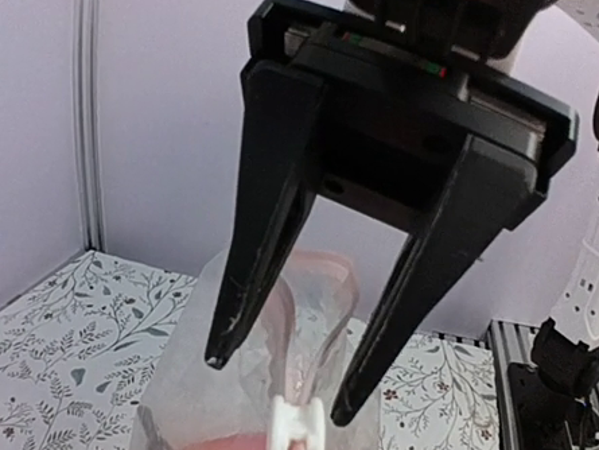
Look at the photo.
**Question:** i need the depth for point (397, 116)
1: 0.113 m
2: 0.168 m
**Answer:** 1

**Question:** does point (3, 43) sit closer to the lens than point (376, 350) does
1: Yes
2: No
**Answer:** 2

**Question:** Depth reading at point (428, 403)?
1: 0.520 m
2: 0.362 m
**Answer:** 1

**Question:** quick q: point (575, 124) under 0.16 m from the cam?
1: Yes
2: No
**Answer:** 1

